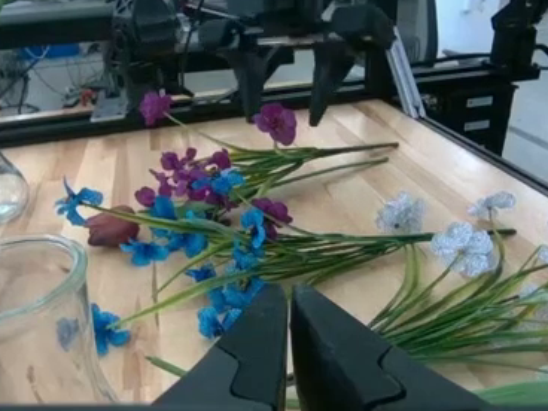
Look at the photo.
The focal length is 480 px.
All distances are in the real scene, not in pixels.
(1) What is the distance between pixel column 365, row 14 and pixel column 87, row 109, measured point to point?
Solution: 535mm.
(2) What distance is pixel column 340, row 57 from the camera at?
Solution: 438mm.
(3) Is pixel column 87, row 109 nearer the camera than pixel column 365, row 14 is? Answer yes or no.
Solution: No.
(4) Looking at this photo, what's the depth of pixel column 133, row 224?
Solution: 427mm.
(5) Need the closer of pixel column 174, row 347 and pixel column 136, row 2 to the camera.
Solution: Pixel column 174, row 347.
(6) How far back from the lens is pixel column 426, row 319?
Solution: 327mm.
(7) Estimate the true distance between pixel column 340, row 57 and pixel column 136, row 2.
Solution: 328mm.
